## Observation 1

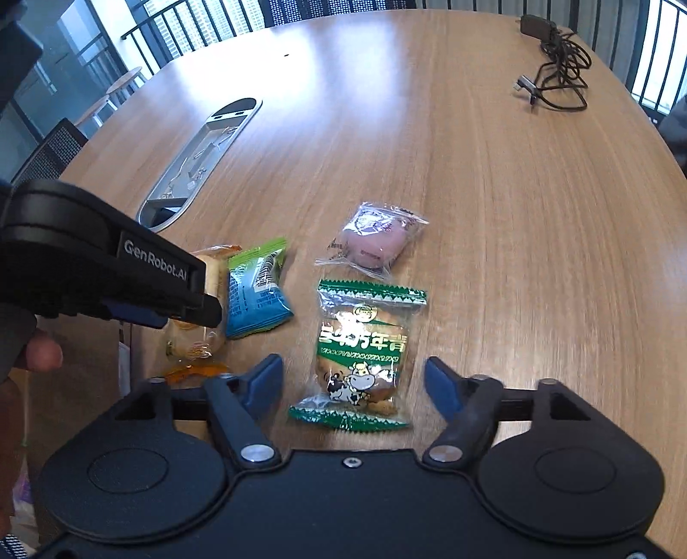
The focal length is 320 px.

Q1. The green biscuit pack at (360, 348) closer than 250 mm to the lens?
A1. yes

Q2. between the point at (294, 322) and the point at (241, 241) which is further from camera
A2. point at (241, 241)

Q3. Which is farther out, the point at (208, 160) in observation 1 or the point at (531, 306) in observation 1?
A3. point at (208, 160) in observation 1

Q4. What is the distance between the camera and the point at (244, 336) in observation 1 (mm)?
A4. 204

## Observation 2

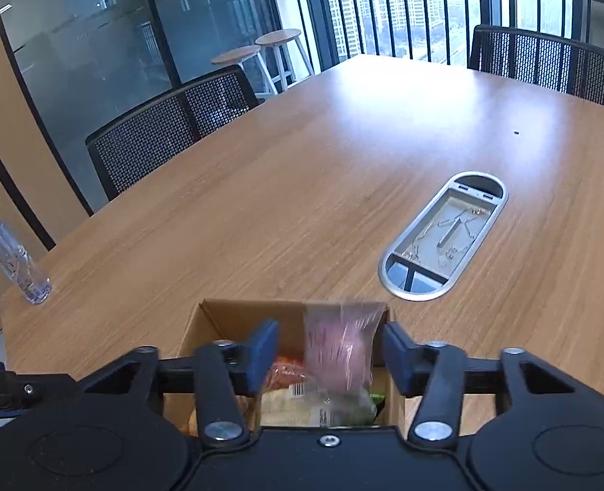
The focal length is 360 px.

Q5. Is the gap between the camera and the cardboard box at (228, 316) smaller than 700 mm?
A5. yes

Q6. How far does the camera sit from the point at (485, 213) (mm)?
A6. 422

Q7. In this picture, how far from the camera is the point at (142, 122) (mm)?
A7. 804

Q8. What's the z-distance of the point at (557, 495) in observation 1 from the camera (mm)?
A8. 39

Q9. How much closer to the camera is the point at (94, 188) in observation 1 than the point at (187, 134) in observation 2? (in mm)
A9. 481

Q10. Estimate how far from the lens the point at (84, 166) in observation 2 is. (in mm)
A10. 1704

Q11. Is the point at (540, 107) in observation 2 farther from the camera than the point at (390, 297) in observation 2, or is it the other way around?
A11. point at (540, 107) in observation 2

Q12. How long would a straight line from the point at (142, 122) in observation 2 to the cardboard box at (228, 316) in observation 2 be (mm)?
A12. 719

